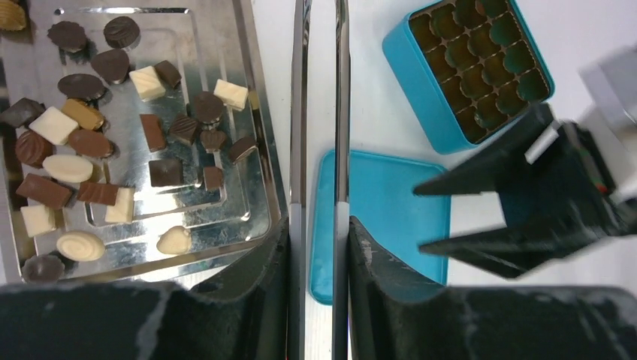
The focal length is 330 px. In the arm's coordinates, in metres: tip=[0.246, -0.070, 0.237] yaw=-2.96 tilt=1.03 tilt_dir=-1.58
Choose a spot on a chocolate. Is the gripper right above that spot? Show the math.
Chocolate: pixel (38, 189)
Where the gripper would land: (261, 220)
Error right in the picture ≈ -0.202 m
Error up in the picture ≈ 0.030 m
Picture right, in the arm's axes = (cos(yaw), sin(yaw)) = (cos(-2.96), sin(-2.96)) = (-0.984, -0.181)
Picture up, in the arm's axes = (-sin(yaw), cos(yaw)) = (0.181, -0.984)
Move = error right × picture right + error up × picture up = -0.202 × (-0.984, -0.181) + 0.030 × (0.181, -0.984) = (0.204, 0.007) m
Target = tip + move = (0.246, -0.070) + (0.204, 0.007) = (0.450, -0.063) m
Distance to move = √(0.204² + 0.007²) = 0.204 m
Lined up (within 0.02 m)? 0.204 ≥ 0.02, so no
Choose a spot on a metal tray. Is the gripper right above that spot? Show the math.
Metal tray: pixel (197, 35)
Where the gripper would land: (261, 220)
Error right in the picture ≈ -0.074 m
Error up in the picture ≈ 0.207 m
Picture right, in the arm's axes = (cos(yaw), sin(yaw)) = (cos(-2.96), sin(-2.96)) = (-0.984, -0.181)
Picture up, in the arm's axes = (-sin(yaw), cos(yaw)) = (0.181, -0.984)
Move = error right × picture right + error up × picture up = -0.074 × (-0.984, -0.181) + 0.207 × (0.181, -0.984) = (0.110, -0.190) m
Target = tip + move = (0.246, -0.070) + (0.110, -0.190) = (0.356, -0.260) m
Distance to move = √(0.110² + (-0.190)²) = 0.220 m
Lined up (within 0.02 m)? 0.220 ≥ 0.02, so no
